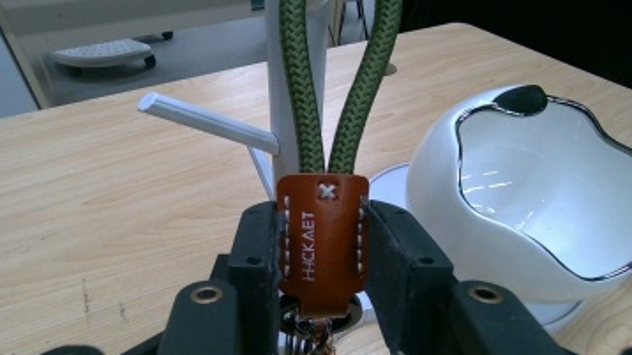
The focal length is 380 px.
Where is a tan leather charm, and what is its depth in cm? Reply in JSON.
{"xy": [322, 198], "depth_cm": 9.4}
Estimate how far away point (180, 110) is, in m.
0.11
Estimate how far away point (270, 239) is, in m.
0.09
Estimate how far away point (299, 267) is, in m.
0.10
